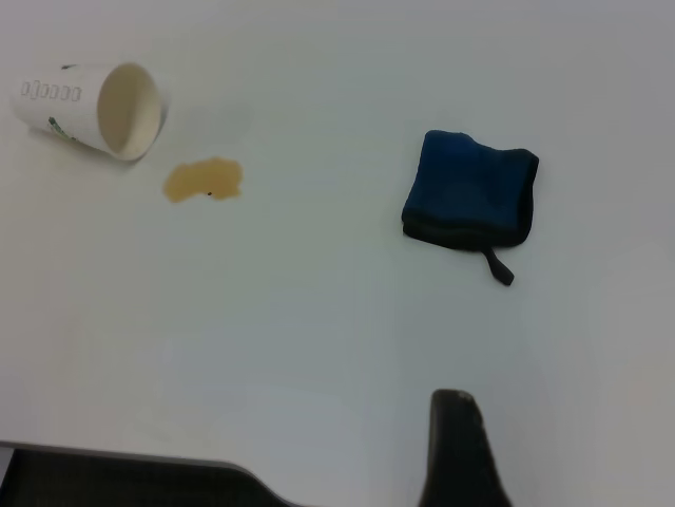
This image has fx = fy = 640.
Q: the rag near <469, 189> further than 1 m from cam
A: nope
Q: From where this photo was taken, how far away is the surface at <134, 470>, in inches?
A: about 18.0 in
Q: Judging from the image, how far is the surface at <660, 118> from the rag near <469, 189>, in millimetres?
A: about 211 mm
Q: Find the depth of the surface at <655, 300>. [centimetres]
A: about 50.5 cm
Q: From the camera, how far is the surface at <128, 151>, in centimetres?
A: about 62.2 cm
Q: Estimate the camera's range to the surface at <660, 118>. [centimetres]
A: about 60.8 cm
